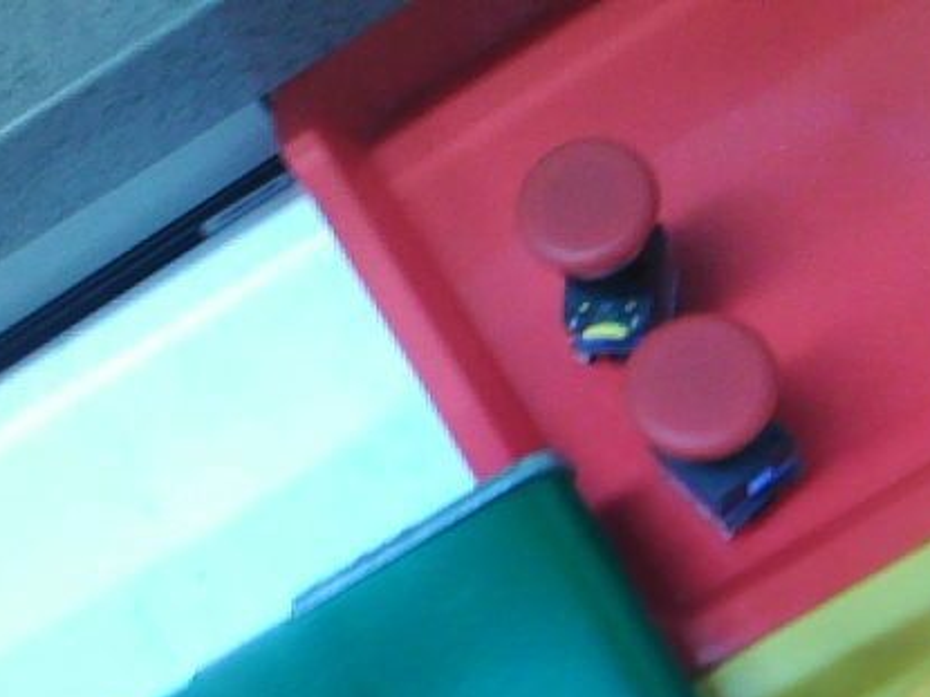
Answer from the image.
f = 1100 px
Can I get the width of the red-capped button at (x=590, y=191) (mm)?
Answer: 36mm
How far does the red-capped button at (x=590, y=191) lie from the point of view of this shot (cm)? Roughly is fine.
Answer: 29cm
